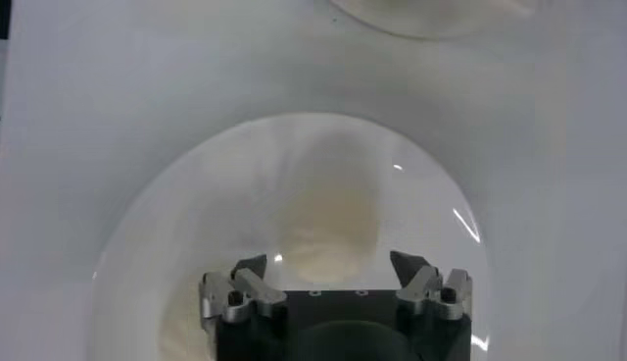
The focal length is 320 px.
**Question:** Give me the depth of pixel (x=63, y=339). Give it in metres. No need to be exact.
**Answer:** 0.22 m

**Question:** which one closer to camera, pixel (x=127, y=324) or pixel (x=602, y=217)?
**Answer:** pixel (x=127, y=324)

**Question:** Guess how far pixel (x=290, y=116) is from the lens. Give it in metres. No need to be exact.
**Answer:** 0.25 m

